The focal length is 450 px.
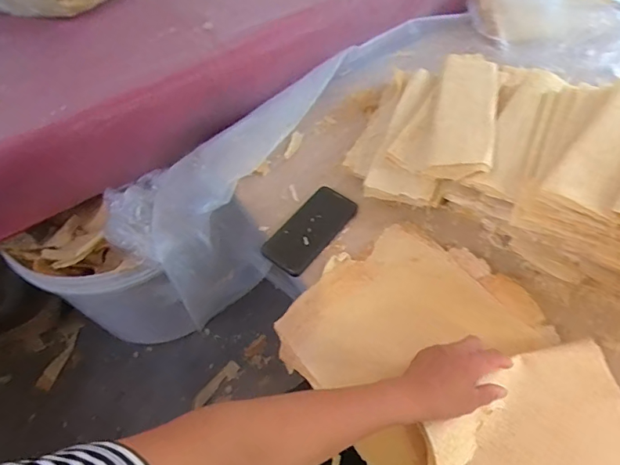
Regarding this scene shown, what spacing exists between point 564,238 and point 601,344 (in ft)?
0.499

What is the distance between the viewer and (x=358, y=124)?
842mm

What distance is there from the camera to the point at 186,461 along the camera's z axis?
12.31 inches

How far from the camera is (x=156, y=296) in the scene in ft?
3.138

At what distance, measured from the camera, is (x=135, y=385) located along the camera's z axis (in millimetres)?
1253

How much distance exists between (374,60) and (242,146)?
0.356 meters

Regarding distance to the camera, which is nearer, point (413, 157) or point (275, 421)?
point (275, 421)

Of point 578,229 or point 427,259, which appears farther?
point 427,259

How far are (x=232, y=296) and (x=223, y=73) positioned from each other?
1.508 feet

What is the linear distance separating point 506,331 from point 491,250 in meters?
0.138

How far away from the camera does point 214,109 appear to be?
1247mm

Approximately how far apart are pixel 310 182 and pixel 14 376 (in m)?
1.011

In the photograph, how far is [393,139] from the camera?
745 millimetres

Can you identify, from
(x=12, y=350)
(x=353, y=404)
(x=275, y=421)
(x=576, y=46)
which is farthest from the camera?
(x=12, y=350)

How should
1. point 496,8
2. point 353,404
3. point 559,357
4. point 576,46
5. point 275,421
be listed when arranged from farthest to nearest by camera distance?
point 496,8 → point 576,46 → point 559,357 → point 353,404 → point 275,421

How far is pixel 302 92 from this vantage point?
862mm

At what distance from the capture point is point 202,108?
120.4cm

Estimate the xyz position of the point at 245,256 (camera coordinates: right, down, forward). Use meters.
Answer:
(-0.119, 0.044, 0.830)

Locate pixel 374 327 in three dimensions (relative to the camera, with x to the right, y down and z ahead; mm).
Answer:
(90, 132, 626)

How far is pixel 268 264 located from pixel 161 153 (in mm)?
569

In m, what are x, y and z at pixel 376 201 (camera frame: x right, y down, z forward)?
(0.110, -0.051, 0.747)

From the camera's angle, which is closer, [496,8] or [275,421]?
[275,421]

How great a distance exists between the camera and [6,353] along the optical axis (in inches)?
46.20
